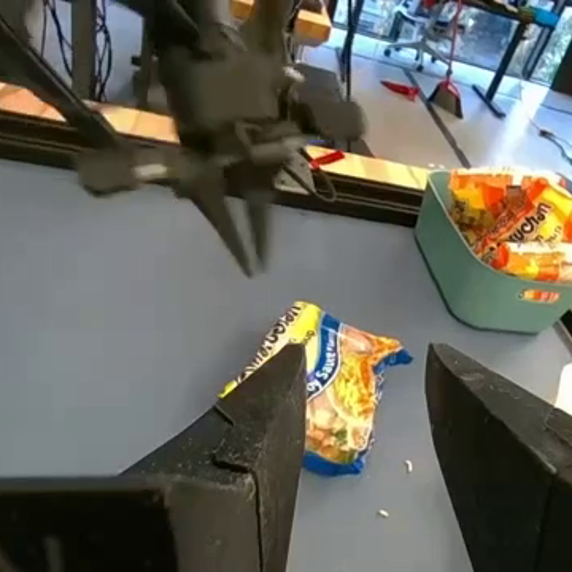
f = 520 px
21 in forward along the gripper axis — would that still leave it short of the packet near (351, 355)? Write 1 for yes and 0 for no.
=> 0
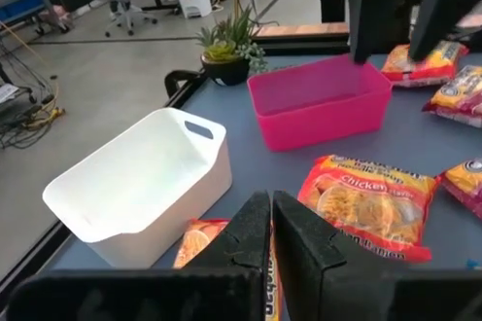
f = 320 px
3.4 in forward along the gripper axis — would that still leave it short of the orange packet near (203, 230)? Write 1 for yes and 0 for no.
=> 1
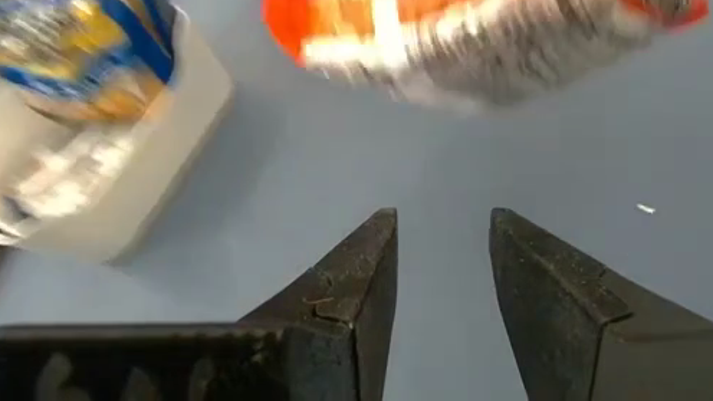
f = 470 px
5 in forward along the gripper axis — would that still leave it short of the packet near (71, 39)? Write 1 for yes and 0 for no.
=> 1
